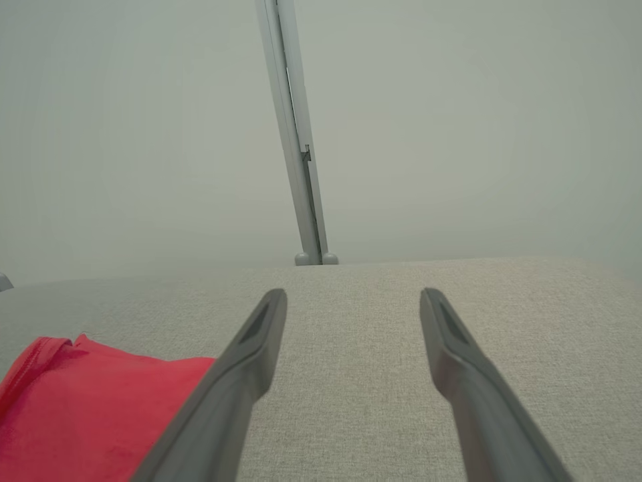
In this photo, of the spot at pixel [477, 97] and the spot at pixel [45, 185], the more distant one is the spot at pixel [45, 185].
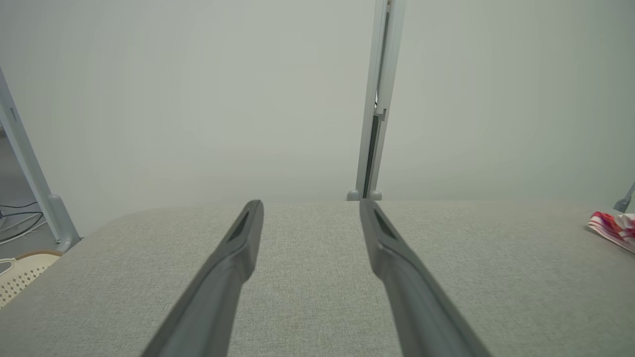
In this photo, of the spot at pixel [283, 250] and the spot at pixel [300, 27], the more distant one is the spot at pixel [300, 27].
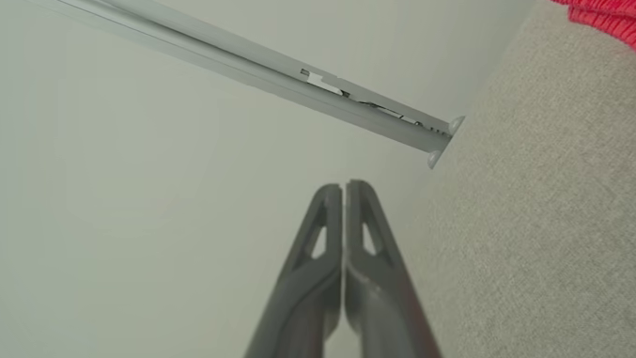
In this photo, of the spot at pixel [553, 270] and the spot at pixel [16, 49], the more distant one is the spot at pixel [16, 49].
